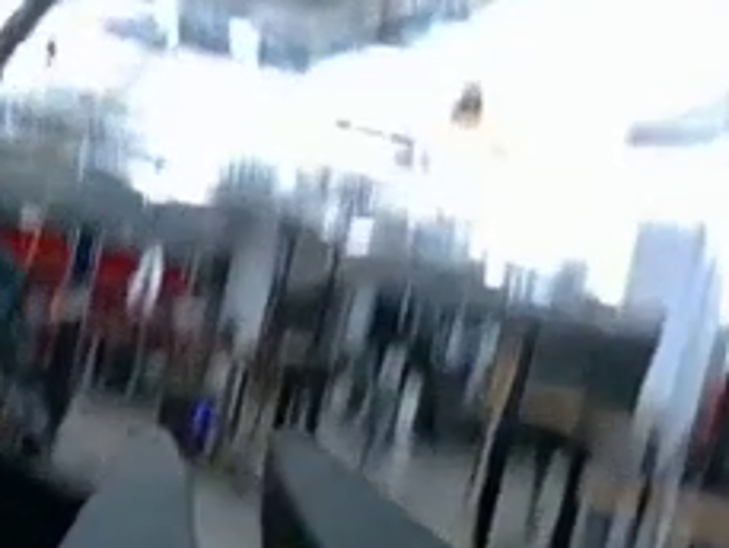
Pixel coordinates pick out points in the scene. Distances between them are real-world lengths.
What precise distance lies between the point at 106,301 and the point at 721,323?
2496 mm

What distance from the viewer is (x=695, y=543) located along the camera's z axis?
3877 millimetres

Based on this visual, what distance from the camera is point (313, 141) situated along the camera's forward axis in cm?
480.7

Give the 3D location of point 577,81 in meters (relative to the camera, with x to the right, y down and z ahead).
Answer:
(0.850, -0.800, 4.684)

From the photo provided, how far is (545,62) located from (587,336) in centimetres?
116.7

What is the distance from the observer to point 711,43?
4448 millimetres

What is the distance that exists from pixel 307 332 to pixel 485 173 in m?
1.048

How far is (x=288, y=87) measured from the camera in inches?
189.14

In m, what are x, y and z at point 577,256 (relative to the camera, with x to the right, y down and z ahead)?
(0.834, -0.064, 4.541)

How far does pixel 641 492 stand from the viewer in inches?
164.88

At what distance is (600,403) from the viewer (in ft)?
14.267

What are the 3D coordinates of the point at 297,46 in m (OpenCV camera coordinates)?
(-0.324, -1.034, 4.811)

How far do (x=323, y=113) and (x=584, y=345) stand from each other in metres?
1.517

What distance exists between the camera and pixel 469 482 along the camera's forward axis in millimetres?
4507

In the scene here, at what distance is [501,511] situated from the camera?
4.419 metres

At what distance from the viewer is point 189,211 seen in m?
4.732

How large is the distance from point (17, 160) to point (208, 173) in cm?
89.3
